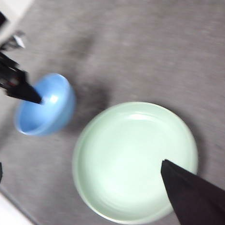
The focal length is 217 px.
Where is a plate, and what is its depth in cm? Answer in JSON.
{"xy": [135, 159], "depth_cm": 36.9}
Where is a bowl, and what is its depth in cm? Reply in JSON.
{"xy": [44, 108], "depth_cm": 48.9}
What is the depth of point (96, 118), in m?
0.412
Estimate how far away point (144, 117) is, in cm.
38.7
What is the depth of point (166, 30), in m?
0.454
